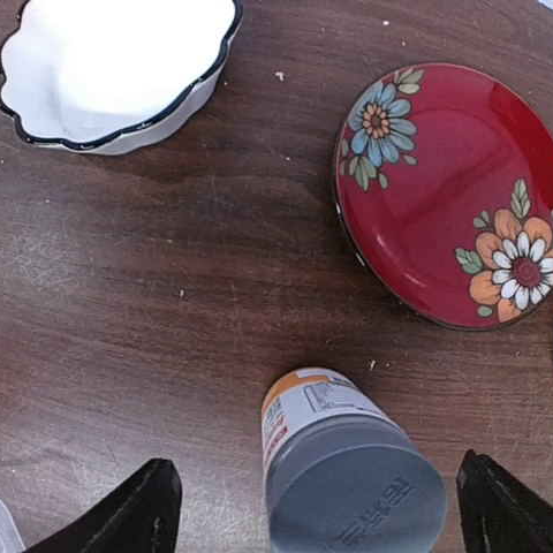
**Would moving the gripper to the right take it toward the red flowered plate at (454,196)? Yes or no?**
yes

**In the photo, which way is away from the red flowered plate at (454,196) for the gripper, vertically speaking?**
down

